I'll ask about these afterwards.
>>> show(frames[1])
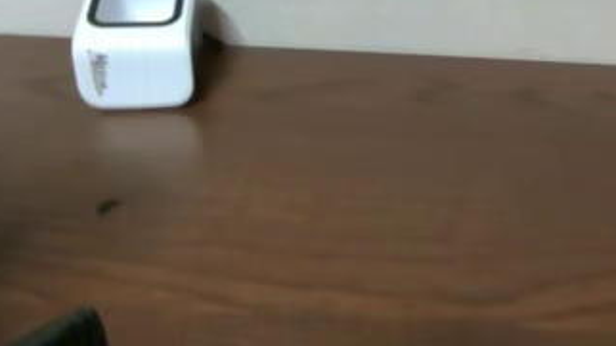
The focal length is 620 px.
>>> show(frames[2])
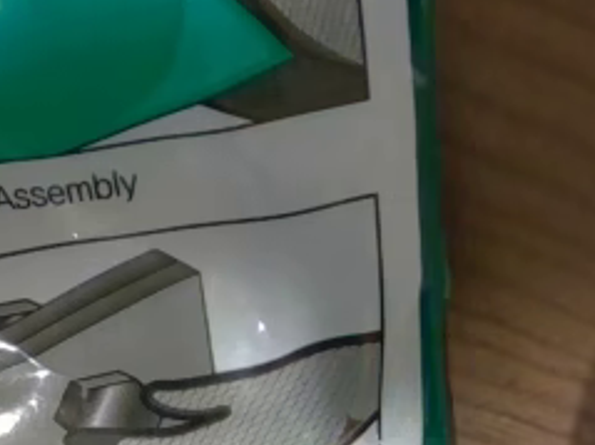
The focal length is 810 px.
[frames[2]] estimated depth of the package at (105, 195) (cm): 7.9
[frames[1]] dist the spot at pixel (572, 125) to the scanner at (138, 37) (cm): 34.2
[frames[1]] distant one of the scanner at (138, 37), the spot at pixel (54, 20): spot at pixel (54, 20)
